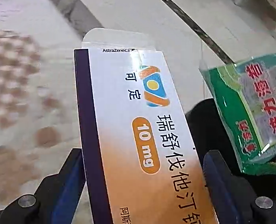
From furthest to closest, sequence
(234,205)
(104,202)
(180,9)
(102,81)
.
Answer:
(180,9) > (102,81) > (104,202) > (234,205)

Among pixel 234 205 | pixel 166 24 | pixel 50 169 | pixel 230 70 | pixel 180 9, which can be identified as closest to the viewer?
pixel 234 205

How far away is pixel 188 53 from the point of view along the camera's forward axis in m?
1.189

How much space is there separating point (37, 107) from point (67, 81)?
0.043 m

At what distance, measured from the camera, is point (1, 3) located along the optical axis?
0.887 feet

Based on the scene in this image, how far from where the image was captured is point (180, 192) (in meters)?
0.110

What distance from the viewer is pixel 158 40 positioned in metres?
1.164

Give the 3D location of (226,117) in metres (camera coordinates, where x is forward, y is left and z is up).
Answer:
(0.219, -0.082, -0.006)

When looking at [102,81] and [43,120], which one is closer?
[102,81]

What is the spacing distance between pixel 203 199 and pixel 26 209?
0.078 metres

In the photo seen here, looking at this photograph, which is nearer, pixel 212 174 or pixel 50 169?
pixel 212 174

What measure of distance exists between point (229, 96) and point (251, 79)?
0.030 meters

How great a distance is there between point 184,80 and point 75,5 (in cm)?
65.5

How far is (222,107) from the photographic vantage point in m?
0.222

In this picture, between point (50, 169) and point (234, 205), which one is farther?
point (50, 169)

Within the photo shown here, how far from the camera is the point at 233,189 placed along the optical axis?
8.6 centimetres

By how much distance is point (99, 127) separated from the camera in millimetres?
120

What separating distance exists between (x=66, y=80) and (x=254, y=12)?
2.157 meters

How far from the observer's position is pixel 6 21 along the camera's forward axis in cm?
25.5

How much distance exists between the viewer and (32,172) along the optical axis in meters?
0.179

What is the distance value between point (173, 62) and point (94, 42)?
981mm

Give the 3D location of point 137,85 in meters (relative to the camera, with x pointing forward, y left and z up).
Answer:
(0.136, 0.000, 0.015)

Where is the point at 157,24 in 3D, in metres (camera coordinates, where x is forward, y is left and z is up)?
(1.244, -0.100, 0.468)
